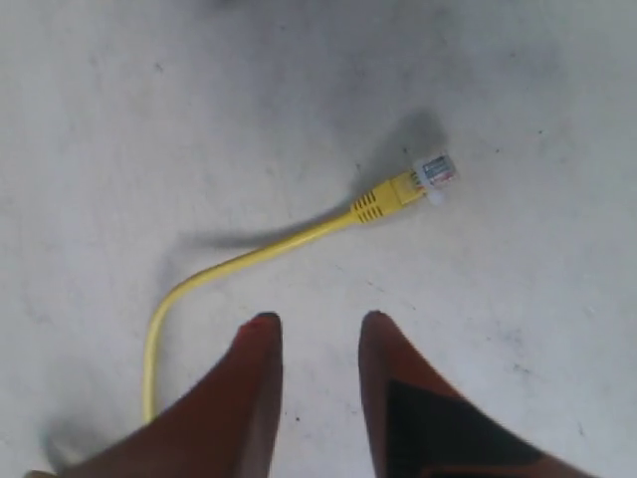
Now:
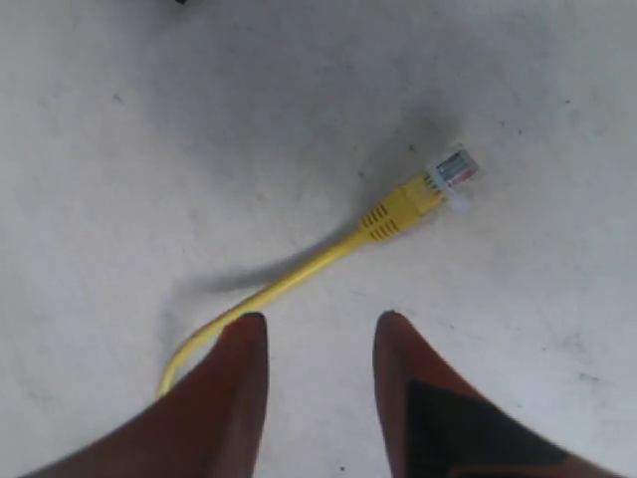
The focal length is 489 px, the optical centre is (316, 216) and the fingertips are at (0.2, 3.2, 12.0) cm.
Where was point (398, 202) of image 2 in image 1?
[386, 192]
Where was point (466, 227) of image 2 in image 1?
[439, 222]
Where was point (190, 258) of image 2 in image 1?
[197, 214]
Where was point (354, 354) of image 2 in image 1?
[328, 319]
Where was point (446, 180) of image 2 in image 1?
[429, 178]
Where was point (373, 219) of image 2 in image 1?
[363, 204]
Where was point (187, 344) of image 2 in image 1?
[181, 286]
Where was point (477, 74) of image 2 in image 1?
[468, 96]
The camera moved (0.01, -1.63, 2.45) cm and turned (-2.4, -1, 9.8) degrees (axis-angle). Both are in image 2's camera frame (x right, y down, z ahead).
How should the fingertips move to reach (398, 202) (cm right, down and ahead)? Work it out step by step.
Match in image 1: (386, 192)
Lens distortion: small
With the camera's turn undone = (386, 192) rotated by (2.4, 1, -9.8) degrees = (388, 159)
Disparity in y = 159 - 202 = -43 px
Pixels from centre = 159 - 216 = -57 px
Depth = (focal length * move down - pixels from centre * move ahead) / disparity = (489 * (-1.63) - (-57) * 2.45) / (-43) = (-797.07 - (-139.65)) / (-43) = -657.42 / (-43) = 15.3 cm
Right of the camera = (x - centre x) * depth / focal length = (398 - 316) * 15.3 / 489 = 2.6 cm
Down from the camera = (y - centre y) * depth / focal length = (202 - 216) * 15.3 / 489 = -0.4 cm
From the fingertips = (right, down, depth) - fingertips = (2.6, -0.4, 15.3) - (0.2, 3.2, 12.0) = (2.4, -3.6, 3.3) cm
Between the fingers? no
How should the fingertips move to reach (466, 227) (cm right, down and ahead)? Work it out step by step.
Match in image 1: (439, 222)
Lens distortion: small
With the camera's turn undone = (439, 222) rotated by (2.4, 1, -9.8) degrees = (446, 180)
Disparity in y = 180 - 227 = -47 px
Pixels from centre = 180 - 216 = -36 px
Depth = (focal length * move down - pixels from centre * move ahead) / disparity = (489 * (-1.63) - (-36) * 2.45) / (-47) = (-797.07 - (-88.2)) / (-47) = -708.87 / (-47) = 15.1 cm
Right of the camera = (x - centre x) * depth / focal length = (466 - 316) * 15.1 / 489 = 4.6 cm
Down from the camera = (y - centre y) * depth / focal length = (227 - 216) * 15.1 / 489 = 0.3 cm
From the fingertips = (right, down, depth) - fingertips = (4.6, 0.3, 15.1) - (0.2, 3.2, 12.0) = (4.4, -2.9, 3.1) cm
Between the fingers? no
